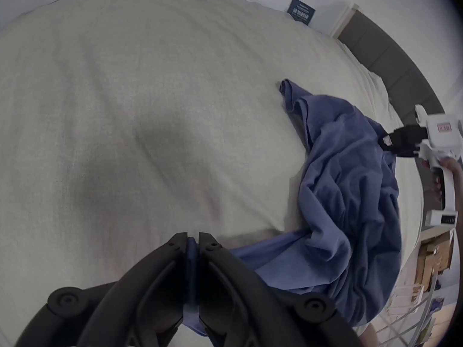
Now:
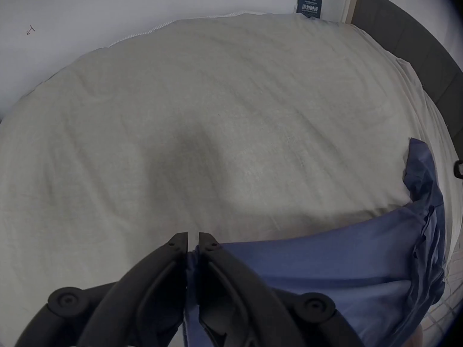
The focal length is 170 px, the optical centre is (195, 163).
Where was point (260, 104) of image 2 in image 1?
[206, 25]
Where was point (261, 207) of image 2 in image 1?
[175, 62]
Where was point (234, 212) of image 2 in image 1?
[150, 59]
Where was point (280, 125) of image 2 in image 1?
[216, 35]
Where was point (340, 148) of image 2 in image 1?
[269, 63]
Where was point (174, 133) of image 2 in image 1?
[131, 24]
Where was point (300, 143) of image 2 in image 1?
[228, 46]
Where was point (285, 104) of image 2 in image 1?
[228, 30]
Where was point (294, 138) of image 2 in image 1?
[224, 43]
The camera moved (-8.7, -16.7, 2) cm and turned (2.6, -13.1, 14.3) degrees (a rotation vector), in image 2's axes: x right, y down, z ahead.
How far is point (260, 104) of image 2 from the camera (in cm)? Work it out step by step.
Same point in image 1: (206, 25)
Lens distortion: too large to triangulate
Depth by eye ≈ 24.5 cm
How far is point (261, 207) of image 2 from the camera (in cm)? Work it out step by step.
Same point in image 1: (175, 62)
Lens distortion: too large to triangulate
Depth by eye ≈ 18.1 cm
